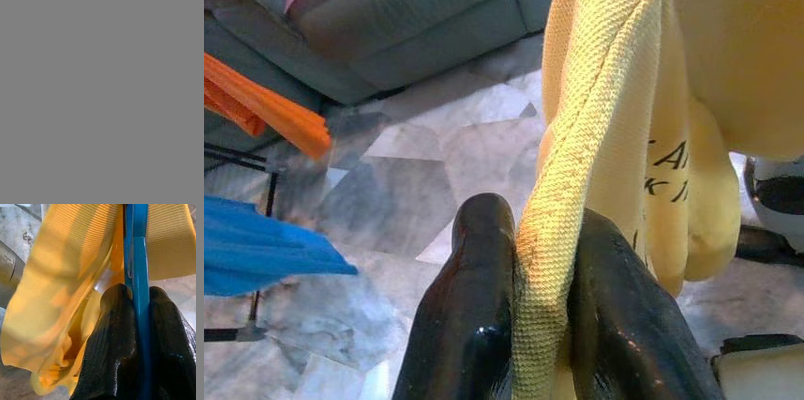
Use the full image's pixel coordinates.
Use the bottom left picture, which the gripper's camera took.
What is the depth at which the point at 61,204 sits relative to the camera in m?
0.099

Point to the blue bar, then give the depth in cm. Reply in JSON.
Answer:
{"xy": [139, 298], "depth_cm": 7.4}

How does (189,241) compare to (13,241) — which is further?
(13,241)

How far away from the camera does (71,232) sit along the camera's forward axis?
0.350 ft

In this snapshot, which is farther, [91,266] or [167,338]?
[91,266]

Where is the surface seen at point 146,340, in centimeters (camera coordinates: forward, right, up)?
(6.8, 1.6, -1.3)

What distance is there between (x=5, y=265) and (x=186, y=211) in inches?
11.71

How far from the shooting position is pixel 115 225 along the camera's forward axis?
0.359 ft

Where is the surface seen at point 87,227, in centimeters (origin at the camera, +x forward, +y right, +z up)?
(10.5, -0.5, 3.8)

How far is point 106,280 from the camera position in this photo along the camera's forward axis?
13.8cm

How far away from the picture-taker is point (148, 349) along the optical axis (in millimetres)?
67

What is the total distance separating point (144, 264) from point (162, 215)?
42 millimetres

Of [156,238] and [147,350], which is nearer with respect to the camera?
[147,350]

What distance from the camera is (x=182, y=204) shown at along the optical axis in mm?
99

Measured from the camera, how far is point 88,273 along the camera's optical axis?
0.130 m

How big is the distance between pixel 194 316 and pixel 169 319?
1102mm

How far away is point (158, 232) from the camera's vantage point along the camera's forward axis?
10.8 cm
